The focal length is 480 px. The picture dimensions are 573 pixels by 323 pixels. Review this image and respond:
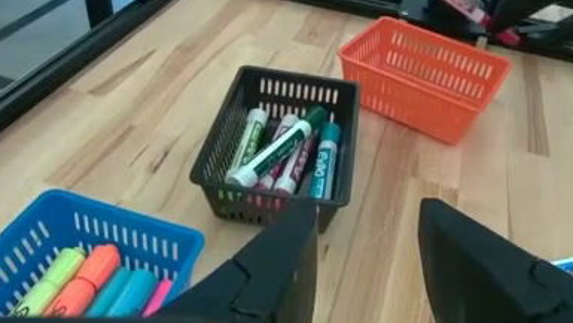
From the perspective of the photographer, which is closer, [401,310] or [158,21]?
[401,310]

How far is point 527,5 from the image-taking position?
38.3 centimetres

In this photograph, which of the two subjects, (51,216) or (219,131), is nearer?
(51,216)

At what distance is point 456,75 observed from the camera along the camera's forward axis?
51.3cm

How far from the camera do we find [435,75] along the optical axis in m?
0.52

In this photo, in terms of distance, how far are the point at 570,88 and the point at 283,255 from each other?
59.7cm

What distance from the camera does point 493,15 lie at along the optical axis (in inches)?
16.33

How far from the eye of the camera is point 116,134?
454 millimetres

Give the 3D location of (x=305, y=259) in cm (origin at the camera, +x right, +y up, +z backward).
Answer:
(0.3, -1.6, -8.2)

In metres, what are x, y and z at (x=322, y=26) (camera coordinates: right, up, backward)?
(0.048, 0.181, -0.634)

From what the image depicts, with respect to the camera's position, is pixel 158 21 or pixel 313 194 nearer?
pixel 313 194

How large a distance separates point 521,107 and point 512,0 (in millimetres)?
168

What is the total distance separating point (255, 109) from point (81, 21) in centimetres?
227.4

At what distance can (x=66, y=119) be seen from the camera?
1.530 feet

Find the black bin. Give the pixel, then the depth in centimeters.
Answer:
(282,149), 40.1 centimeters

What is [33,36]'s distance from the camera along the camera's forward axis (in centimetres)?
228.5

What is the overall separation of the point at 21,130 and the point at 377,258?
13.18 inches

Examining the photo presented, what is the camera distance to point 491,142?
471 millimetres
